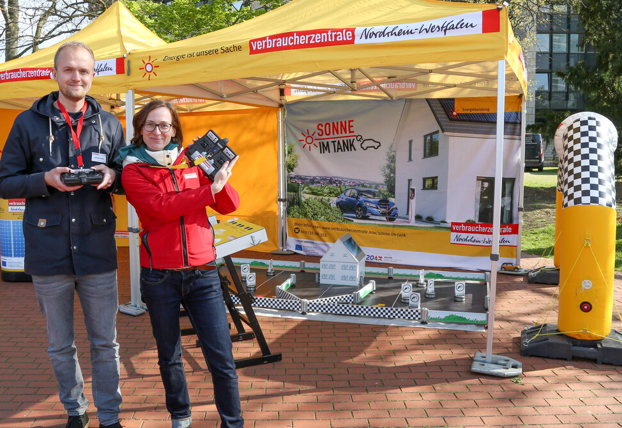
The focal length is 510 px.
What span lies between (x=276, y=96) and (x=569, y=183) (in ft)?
16.2

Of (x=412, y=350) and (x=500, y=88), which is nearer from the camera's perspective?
(x=500, y=88)

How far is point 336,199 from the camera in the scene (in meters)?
8.50

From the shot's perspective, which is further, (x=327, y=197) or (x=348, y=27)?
(x=327, y=197)

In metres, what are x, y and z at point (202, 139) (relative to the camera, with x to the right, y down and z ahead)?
(-0.59, -0.41, 2.75)

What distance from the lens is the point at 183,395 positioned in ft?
9.70

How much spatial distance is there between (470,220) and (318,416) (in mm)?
4967

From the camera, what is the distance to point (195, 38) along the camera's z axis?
542 cm

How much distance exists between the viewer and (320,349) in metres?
4.74

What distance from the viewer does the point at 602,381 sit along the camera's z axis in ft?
13.5

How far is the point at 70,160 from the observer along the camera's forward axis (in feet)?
8.99

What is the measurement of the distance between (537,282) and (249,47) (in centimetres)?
501

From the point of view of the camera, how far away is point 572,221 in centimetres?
447

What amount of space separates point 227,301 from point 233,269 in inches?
16.3

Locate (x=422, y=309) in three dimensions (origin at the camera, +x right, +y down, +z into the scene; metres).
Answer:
(1.14, 0.98, 5.33)

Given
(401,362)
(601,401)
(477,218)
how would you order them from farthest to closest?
1. (477,218)
2. (401,362)
3. (601,401)

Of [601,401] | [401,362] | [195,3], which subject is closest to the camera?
[601,401]

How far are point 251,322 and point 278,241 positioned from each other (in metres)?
4.63

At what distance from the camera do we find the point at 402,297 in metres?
5.88

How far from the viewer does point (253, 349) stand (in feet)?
15.5

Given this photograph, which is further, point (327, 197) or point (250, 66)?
point (327, 197)

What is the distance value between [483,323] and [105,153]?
408cm

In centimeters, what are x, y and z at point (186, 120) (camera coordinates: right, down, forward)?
(-233, -174, 941)
